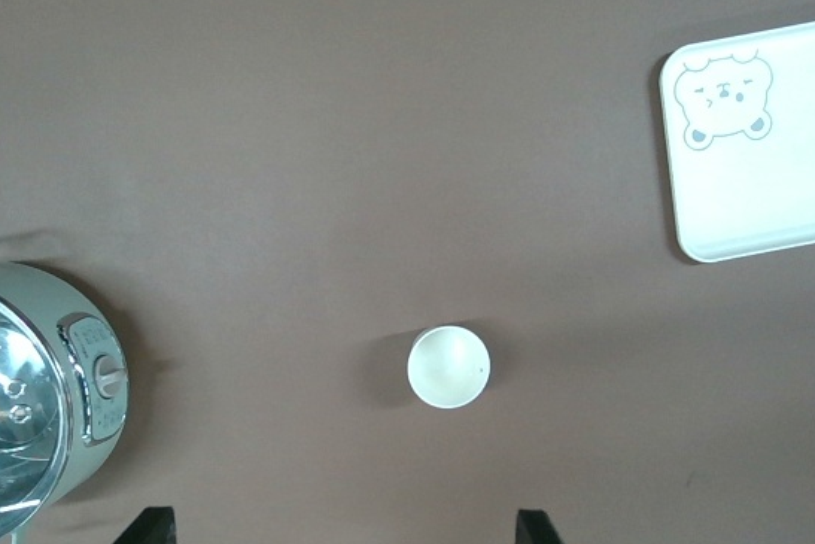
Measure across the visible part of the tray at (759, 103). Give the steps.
True size ≈ 22.1 cm
Edges: (754, 33), (779, 248)
Size in the image = √((779 − 754)² + (248 − 33)²) = 216 px
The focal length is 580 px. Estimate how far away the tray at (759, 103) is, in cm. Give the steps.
Distance from the camera = focal length × true size ÷ size in the image = 580 × 22.1 ÷ 216 = 59.3 cm
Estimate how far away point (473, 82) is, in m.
0.59
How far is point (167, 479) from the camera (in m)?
0.63
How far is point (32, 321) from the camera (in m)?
0.48
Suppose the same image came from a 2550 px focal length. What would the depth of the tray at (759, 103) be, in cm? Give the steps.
Distance from the camera = focal length × true size ÷ size in the image = 2550 × 22.1 ÷ 216 = 260.9 cm
